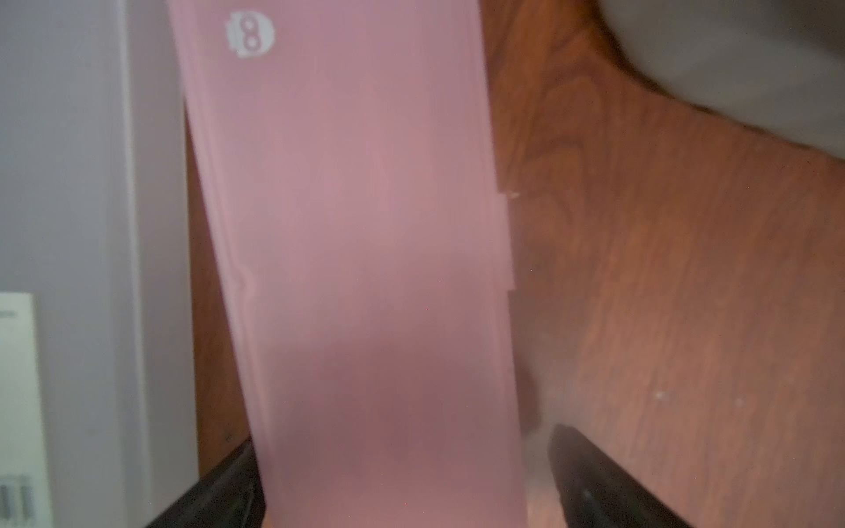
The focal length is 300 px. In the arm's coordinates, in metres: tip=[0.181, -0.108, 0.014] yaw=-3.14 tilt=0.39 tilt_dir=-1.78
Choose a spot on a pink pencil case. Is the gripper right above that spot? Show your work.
Pink pencil case: pixel (336, 94)
Going straight down, the gripper lands at: (415, 429)
Error right in the image ≈ -0.022 m
Error up in the image ≈ 0.094 m
Image right, in the arm's axes = (cos(yaw), sin(yaw)) = (cos(-3.14), sin(-3.14)) = (-1.000, -0.002)
Image up, in the arm's axes = (-sin(yaw), cos(yaw)) = (0.002, -1.000)
Move = error right · image right + error up · image up = -0.022 · (-1.000, -0.002) + 0.094 · (0.002, -1.000) = (0.022, -0.094) m
New position = tip + move = (0.181, -0.108) + (0.022, -0.094) = (0.203, -0.202) m
Distance to move = √(0.022² + (-0.094)²) = 0.097 m
Lined up (within 0.02 m)? 0.097 ≥ 0.02, so no
